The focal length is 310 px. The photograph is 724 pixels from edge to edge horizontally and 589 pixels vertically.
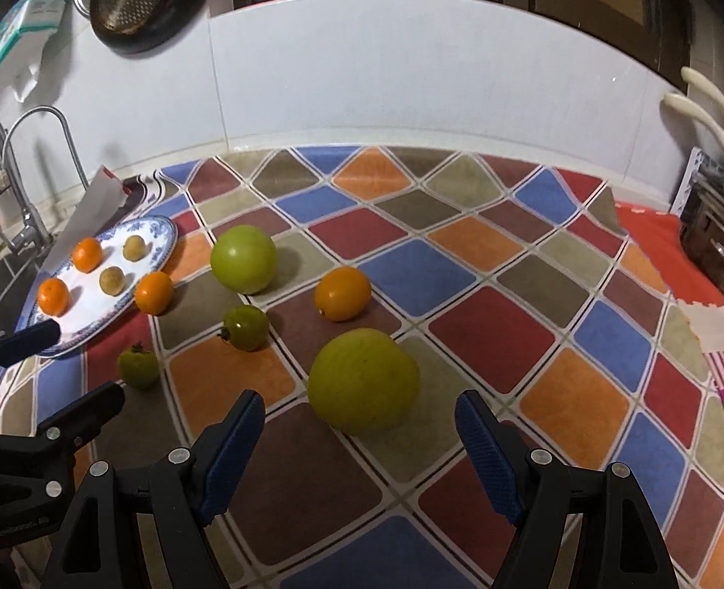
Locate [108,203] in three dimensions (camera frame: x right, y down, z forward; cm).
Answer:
(-39.7, -14.9, 34.7)

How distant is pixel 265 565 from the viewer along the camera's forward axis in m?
0.094

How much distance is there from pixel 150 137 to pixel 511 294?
1.718 ft

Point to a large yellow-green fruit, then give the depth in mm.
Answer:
[363, 381], 121 mm

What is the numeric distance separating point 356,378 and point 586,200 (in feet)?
1.282

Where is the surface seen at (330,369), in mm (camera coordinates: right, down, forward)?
(-14, 32, 128)

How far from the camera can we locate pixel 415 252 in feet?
0.829

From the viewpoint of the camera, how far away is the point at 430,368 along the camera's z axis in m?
0.173

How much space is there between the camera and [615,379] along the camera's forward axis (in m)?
0.154

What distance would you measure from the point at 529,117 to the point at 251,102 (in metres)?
0.357

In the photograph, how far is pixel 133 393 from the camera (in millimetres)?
156

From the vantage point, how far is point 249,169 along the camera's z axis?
361 millimetres

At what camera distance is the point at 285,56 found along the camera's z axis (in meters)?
0.281

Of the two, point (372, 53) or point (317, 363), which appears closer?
point (317, 363)

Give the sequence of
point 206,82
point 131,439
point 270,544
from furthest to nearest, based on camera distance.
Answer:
1. point 206,82
2. point 131,439
3. point 270,544

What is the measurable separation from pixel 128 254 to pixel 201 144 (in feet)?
0.693

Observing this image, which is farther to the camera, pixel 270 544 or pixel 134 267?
pixel 134 267

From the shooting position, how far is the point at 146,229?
297 mm
